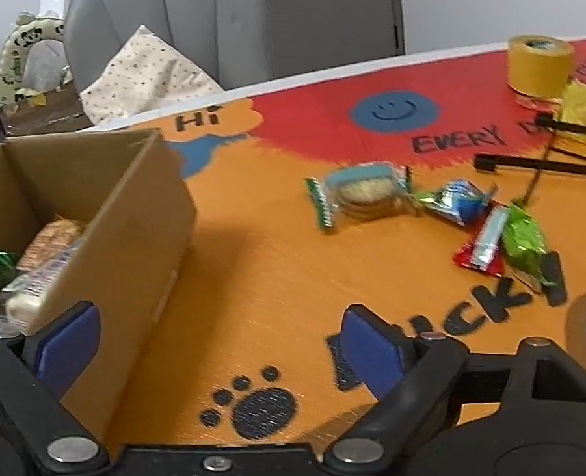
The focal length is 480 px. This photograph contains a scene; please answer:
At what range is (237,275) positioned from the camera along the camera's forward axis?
0.349 meters

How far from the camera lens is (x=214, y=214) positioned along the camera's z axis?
1.327 ft

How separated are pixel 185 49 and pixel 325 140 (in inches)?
28.52

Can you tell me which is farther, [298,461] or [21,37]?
[21,37]

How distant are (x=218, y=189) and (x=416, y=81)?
11.03 inches

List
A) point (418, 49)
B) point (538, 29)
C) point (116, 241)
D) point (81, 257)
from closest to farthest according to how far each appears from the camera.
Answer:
point (81, 257) < point (116, 241) < point (538, 29) < point (418, 49)

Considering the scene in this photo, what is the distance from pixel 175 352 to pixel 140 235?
8.0 cm

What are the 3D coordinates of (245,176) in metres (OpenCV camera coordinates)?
(-0.043, -0.056, 0.443)

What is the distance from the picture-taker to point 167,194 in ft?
1.028

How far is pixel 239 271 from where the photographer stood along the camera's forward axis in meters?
0.351

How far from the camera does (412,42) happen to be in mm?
1942

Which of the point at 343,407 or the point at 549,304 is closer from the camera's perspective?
the point at 343,407

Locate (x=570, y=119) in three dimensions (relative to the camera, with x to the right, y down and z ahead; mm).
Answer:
(278, -107, 415)

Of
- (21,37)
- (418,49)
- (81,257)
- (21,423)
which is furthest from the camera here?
(418,49)

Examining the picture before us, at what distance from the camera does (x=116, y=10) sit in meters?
0.976

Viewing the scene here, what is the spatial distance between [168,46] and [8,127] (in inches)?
40.28

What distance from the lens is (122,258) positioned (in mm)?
263

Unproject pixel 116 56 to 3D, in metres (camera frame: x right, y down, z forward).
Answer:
(-0.387, -0.406, 0.983)

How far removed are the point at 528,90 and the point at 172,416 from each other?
0.473 metres

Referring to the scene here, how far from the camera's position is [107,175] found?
0.343 m

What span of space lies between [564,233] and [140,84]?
0.915 meters

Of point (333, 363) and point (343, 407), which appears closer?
point (343, 407)

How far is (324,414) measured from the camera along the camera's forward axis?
0.846ft
